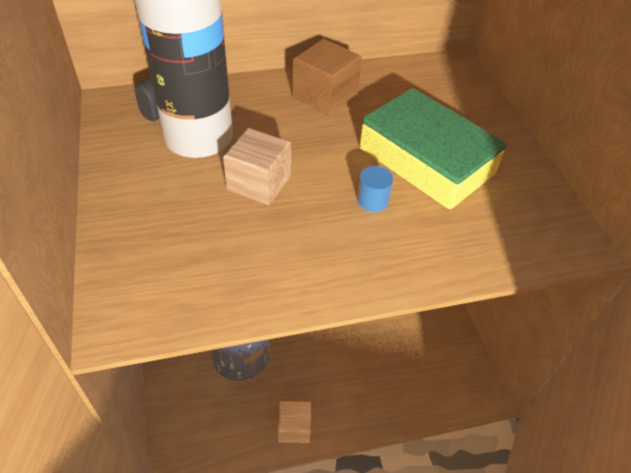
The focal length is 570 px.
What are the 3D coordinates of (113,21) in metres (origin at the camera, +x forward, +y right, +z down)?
(0.495, -0.176, -0.187)

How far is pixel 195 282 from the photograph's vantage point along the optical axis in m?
0.40

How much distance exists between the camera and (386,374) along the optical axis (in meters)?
0.65

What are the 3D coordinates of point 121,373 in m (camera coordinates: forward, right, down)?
(0.516, -0.176, 0.124)

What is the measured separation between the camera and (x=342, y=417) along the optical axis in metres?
0.62

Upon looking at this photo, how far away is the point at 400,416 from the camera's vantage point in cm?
62.3

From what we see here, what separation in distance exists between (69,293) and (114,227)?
6.8 cm

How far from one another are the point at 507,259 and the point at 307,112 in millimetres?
224

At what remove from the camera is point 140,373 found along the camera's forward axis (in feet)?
2.04

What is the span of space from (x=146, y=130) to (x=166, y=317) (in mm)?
197

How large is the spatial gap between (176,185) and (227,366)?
0.24m

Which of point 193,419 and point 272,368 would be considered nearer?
point 193,419

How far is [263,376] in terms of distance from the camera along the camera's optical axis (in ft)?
2.12

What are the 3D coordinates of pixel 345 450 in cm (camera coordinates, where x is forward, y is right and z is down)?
(59.7, 3.1, 22.2)

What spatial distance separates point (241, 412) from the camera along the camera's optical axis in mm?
618

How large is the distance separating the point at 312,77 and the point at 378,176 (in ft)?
0.42

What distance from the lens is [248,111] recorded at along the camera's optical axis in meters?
0.53

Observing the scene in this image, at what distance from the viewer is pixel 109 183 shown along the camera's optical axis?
45.9 cm

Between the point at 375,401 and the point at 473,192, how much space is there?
28.0cm
